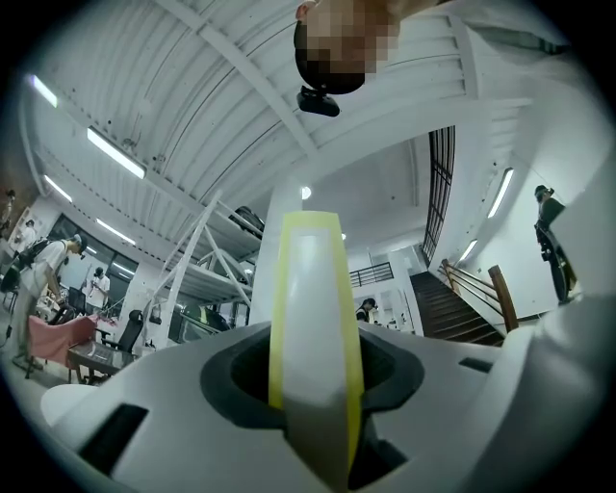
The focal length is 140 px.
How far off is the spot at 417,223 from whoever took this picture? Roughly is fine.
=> about 5.7 m
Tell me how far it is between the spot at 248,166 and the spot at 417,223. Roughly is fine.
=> about 7.0 m
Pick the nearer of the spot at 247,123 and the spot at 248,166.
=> the spot at 247,123
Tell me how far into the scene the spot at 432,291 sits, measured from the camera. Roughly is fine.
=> about 3.4 m
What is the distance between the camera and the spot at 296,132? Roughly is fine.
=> about 1.2 m
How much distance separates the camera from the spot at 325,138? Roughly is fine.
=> about 1.4 m
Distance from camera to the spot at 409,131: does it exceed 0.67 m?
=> yep
